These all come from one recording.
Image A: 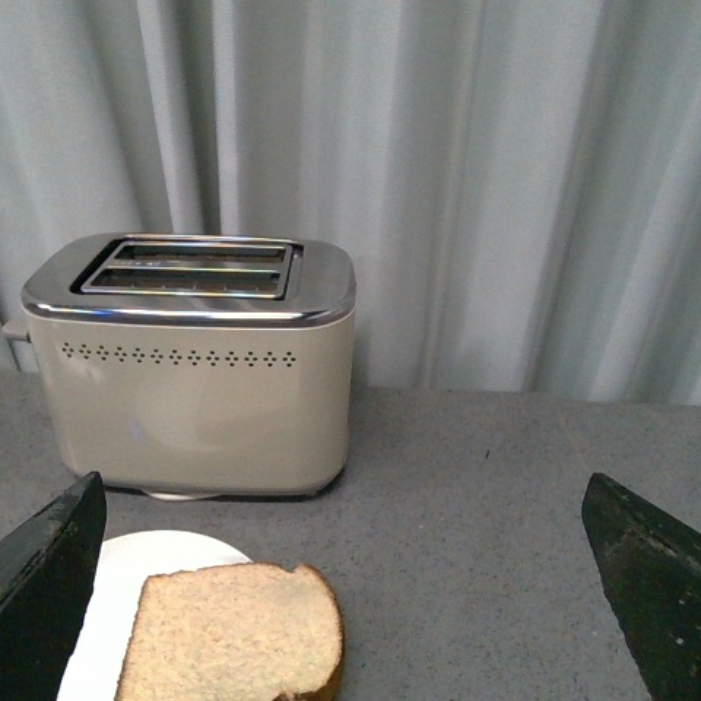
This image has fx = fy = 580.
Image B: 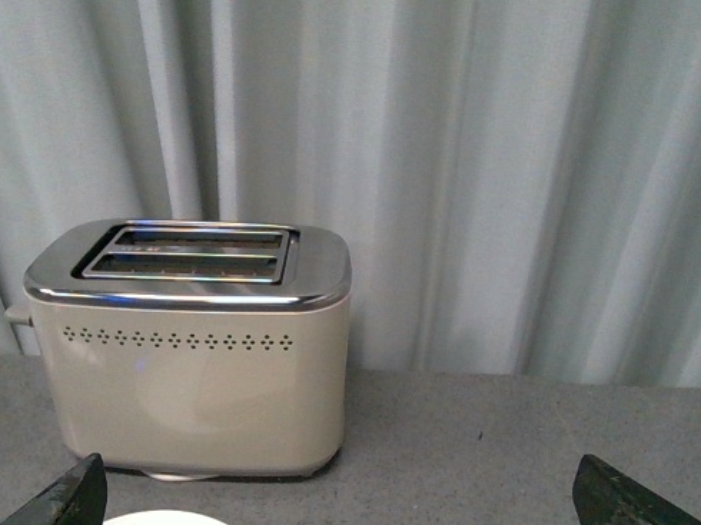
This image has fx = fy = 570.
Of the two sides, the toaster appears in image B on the left.
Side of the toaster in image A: left.
